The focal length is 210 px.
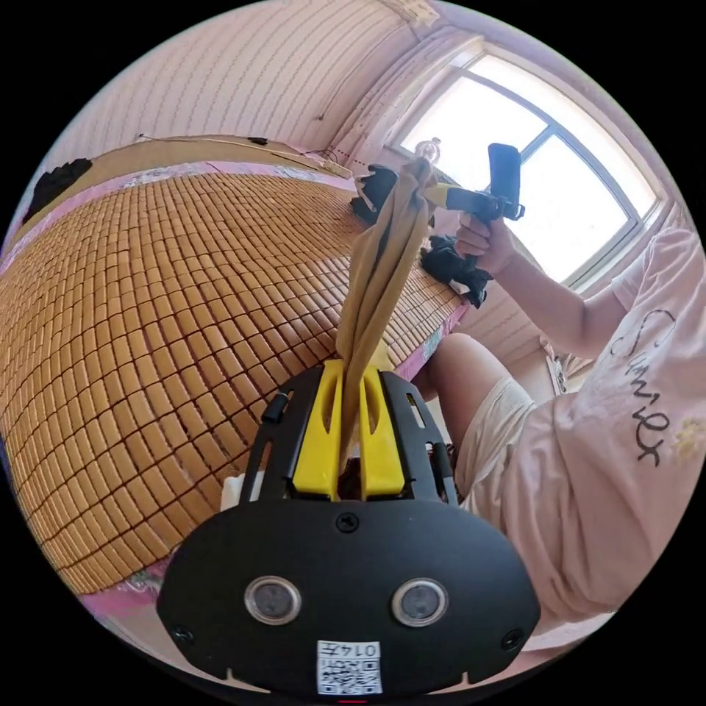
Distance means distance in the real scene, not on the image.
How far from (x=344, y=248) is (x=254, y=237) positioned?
23.2 centimetres

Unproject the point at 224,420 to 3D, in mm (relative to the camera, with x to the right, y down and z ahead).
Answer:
(-142, 64, 195)

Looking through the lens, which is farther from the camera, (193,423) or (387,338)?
(387,338)

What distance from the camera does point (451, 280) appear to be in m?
0.730

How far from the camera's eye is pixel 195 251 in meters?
0.268

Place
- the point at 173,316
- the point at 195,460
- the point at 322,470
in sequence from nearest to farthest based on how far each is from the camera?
the point at 322,470 → the point at 195,460 → the point at 173,316

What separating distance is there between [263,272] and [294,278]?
0.188 feet

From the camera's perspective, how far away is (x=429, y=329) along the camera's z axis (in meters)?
0.514

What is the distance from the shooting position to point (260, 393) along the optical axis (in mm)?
231

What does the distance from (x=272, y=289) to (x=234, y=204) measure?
1.092 ft

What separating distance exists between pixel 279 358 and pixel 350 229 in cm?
54.0

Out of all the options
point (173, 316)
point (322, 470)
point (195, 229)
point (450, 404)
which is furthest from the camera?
point (450, 404)

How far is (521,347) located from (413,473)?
1.918 m

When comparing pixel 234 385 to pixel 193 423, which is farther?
pixel 234 385

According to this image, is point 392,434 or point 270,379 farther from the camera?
point 270,379

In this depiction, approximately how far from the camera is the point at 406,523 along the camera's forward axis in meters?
0.045

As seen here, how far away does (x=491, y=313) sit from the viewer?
1452 millimetres

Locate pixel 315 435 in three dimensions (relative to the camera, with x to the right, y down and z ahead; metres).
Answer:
(-0.015, 0.029, 0.077)

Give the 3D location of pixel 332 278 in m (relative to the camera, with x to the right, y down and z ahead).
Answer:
(-0.047, -0.170, 0.405)

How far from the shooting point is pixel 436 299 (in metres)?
0.637

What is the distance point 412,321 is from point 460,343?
152mm

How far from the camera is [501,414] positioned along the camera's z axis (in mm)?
327

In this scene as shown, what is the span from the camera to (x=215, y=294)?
0.837 ft
